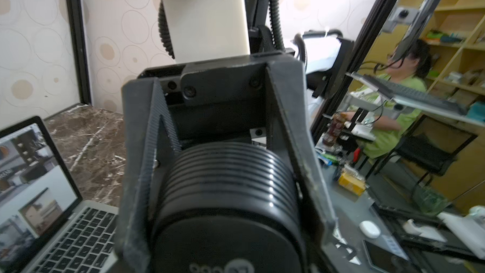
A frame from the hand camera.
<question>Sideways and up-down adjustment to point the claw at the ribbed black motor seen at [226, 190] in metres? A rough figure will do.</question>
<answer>Left 0.00 m, then up 0.05 m.</answer>
